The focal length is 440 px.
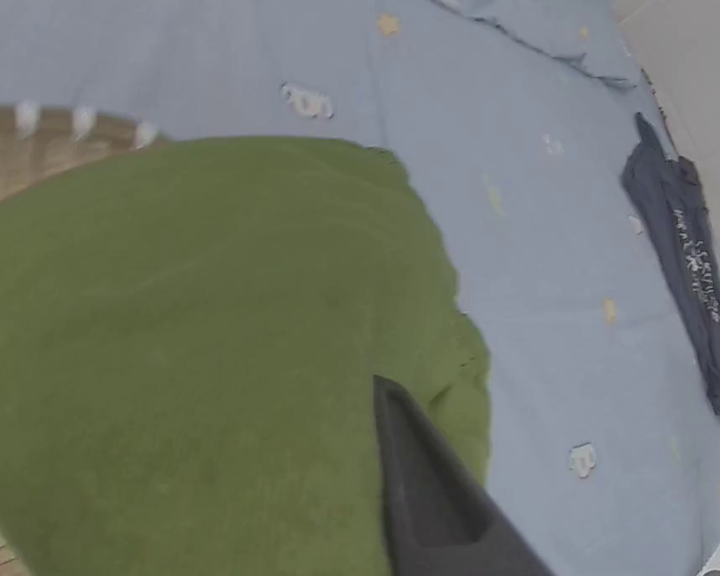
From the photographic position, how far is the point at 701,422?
2.041 feet

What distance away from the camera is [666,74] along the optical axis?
103.5 cm

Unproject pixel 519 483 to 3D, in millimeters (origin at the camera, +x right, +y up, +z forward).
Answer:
(138, -178, 378)

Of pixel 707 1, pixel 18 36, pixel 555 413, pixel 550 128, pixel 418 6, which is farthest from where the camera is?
pixel 707 1

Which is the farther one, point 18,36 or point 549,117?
point 549,117

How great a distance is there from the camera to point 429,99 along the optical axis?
1.484 ft

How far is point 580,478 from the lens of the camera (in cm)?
42.5

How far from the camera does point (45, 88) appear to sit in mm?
232

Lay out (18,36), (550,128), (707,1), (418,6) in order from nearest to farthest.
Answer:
(18,36)
(418,6)
(550,128)
(707,1)

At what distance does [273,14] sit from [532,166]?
1.230 ft

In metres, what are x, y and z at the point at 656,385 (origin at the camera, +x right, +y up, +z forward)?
(0.412, -0.160, 0.564)

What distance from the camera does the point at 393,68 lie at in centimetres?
43.3

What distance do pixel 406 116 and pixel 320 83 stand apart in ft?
0.33

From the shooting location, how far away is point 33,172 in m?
0.18

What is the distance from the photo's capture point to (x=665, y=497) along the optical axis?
511 millimetres

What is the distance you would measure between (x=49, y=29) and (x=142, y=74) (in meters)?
0.08

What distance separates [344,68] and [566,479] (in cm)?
46.6

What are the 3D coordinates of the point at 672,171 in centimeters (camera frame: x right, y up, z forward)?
(71.3, 21.9, 83.9)

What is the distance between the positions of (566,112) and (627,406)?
46.7 centimetres

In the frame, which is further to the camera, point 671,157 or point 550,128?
point 671,157

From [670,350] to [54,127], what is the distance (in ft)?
2.59

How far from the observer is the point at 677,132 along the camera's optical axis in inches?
40.80
